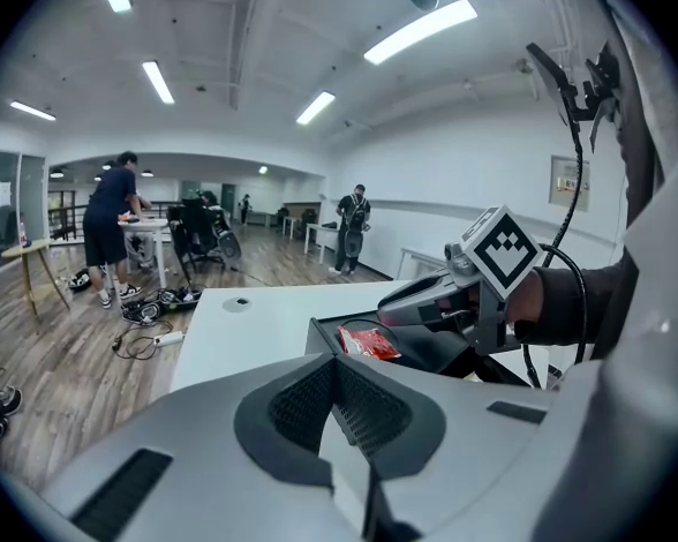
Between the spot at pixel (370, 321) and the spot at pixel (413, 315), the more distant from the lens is the spot at pixel (370, 321).
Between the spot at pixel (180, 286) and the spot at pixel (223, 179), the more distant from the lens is the spot at pixel (223, 179).
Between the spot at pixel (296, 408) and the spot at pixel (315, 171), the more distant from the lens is the spot at pixel (315, 171).
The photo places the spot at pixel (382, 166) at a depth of 307 cm.
